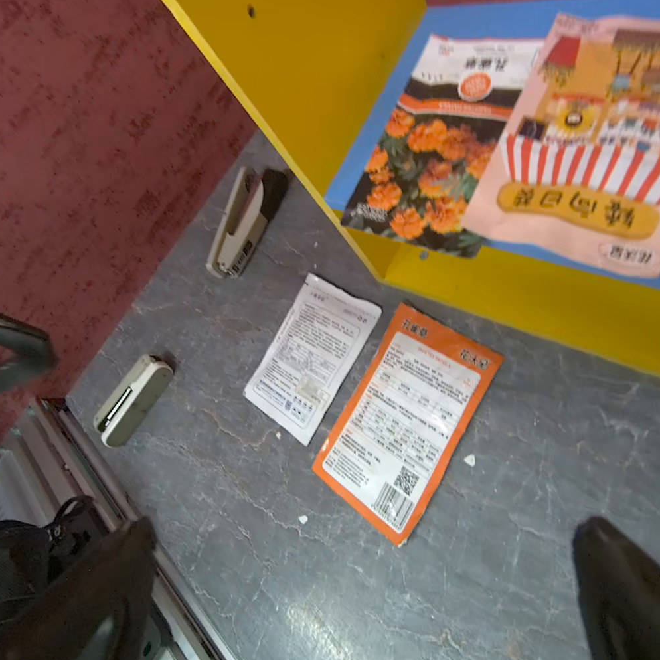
jaw tips to the white bag located at 314,357 forward along the gripper's axis:
326mm
the white bag located at 314,357 left-right relation to gripper:
left
fingertip plane to the orange-backed bag located at 410,419:
246mm
L/R offset from the gripper to the orange-backed bag located at 410,419:
right 46mm
